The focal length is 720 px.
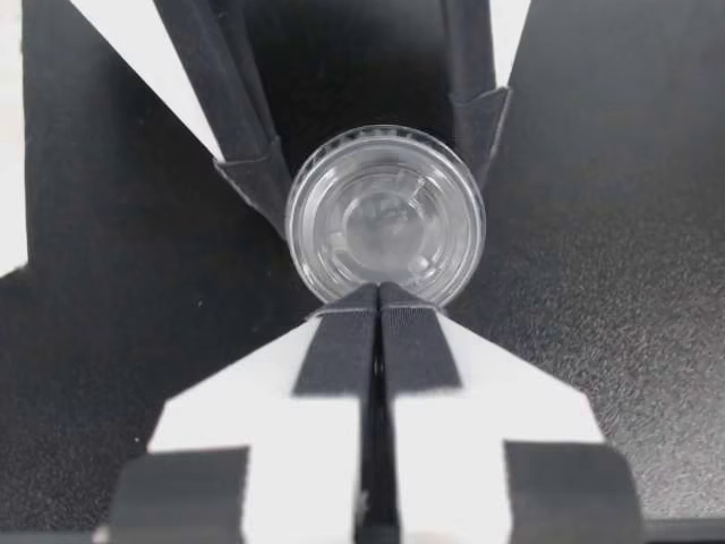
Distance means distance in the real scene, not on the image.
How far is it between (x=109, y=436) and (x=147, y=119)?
0.281ft

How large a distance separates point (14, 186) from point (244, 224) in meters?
0.062

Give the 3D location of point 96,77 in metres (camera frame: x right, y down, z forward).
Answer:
(-0.081, -0.054, 0.202)

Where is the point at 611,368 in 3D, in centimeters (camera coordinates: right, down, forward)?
(5.8, 2.6, 18.7)

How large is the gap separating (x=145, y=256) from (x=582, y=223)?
0.117 m

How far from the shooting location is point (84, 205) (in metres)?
0.191

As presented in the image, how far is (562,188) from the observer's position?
20.1 cm

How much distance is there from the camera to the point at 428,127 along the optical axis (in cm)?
20.3

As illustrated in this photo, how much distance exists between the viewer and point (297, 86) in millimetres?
205

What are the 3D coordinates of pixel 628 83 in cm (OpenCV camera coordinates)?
(7.1, -5.4, 21.2)

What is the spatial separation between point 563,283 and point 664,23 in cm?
9.1

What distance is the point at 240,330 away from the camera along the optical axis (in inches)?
7.25

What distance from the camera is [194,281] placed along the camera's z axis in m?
0.187

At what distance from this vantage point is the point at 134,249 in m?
0.189

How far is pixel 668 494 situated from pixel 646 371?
31mm

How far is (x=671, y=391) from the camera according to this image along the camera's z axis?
18.6 cm

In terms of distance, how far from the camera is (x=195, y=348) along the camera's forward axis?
0.182m

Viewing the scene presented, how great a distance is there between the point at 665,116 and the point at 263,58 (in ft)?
0.384
